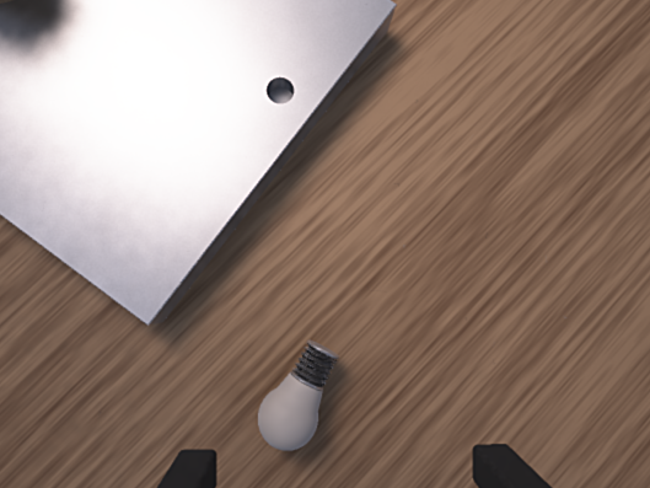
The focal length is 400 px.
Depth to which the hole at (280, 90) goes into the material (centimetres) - 1.0 cm
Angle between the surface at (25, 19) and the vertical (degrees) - 90 deg
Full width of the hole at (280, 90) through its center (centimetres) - 1.3 cm
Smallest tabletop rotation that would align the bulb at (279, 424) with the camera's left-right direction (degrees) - 62 deg
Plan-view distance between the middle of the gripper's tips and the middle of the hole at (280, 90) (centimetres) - 13.8 cm
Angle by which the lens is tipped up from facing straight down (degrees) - 8 deg
